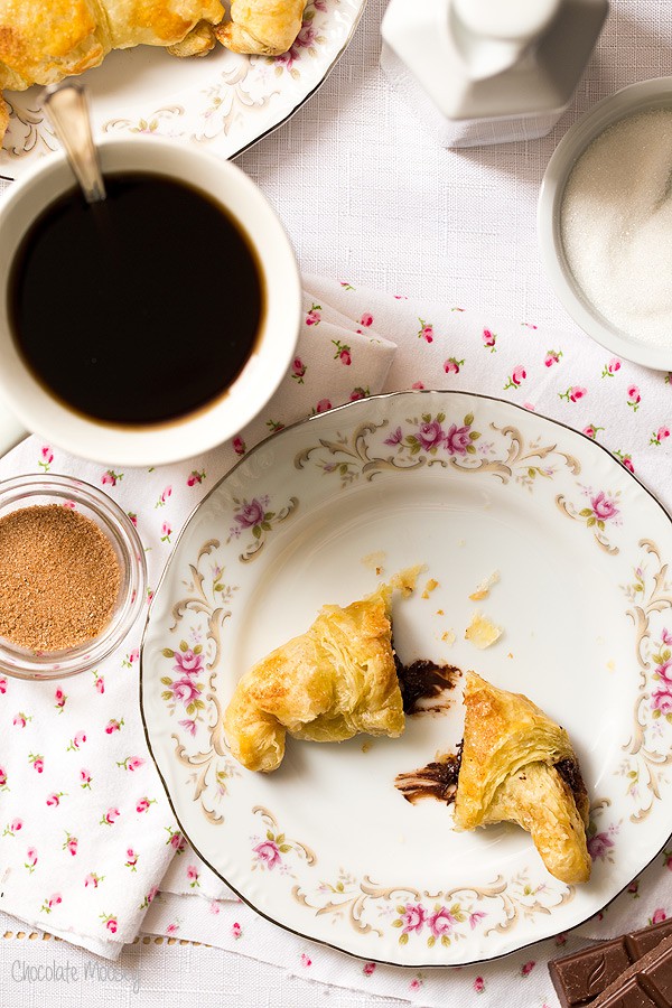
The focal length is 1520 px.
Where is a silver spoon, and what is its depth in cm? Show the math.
Position in the image: (75, 136)
Opposite edges: (58, 84), (98, 202)
Span in the image = √((98 - 58)² + (202 - 84)²) = 125 px
Real span ≈ 3.8 cm
Depth = focal length · real span / span in the image = 1520 · 3.8 / 125 = 46.2 cm
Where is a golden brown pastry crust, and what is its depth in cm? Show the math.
Position in the image: (522, 777)
Opposite edges: (466, 674), (582, 880)
Span in the image = √((582 - 466)² + (880 - 674)²) = 236 px
Real span ≈ 8.5 cm
Depth = focal length · real span / span in the image = 1520 · 8.5 / 236 = 54.7 cm
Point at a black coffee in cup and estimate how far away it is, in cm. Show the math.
Position in the image: (136, 300)
Opposite edges: (10, 320), (261, 280)
Span in the image = √((261 - 10)² + (320 - 280)²) = 254 px
Real span ≈ 8.1 cm
Depth = focal length · real span / span in the image = 1520 · 8.1 / 254 = 48.5 cm
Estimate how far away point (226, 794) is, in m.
0.555
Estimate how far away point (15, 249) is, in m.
0.473
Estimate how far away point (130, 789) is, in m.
0.574
